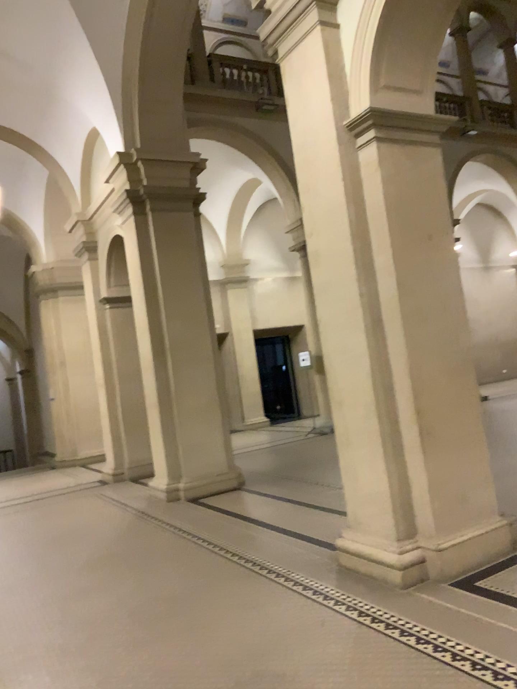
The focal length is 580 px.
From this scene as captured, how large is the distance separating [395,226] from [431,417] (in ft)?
4.34

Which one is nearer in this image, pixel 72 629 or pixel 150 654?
pixel 150 654

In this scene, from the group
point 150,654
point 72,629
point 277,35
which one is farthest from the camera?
point 277,35

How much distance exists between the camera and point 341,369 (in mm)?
4227

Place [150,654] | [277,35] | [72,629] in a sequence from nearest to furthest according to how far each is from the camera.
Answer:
[150,654]
[72,629]
[277,35]

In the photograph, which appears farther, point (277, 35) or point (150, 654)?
point (277, 35)

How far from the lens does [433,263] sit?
4.05 m

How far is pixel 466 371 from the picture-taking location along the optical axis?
4078 millimetres

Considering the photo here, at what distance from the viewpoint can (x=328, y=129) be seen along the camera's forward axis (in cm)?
415

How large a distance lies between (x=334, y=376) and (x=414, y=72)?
225cm

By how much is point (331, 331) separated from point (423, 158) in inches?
54.5

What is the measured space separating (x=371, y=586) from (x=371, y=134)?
3.08 m

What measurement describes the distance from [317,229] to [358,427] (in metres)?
1.51

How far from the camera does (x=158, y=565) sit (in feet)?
15.8

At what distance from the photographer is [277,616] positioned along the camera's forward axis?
355 centimetres

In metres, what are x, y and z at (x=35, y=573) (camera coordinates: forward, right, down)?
(4.97, -1.92, 2.04)

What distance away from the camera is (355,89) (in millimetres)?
4008

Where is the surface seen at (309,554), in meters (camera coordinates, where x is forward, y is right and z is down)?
(4.57, 0.42, 1.73)

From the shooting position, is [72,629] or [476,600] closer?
[476,600]

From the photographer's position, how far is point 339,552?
14.8 ft

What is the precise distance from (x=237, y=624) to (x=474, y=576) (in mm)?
1544

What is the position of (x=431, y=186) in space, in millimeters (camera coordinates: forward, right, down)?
(4117, 1240, -1082)

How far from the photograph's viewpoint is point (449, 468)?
390 cm
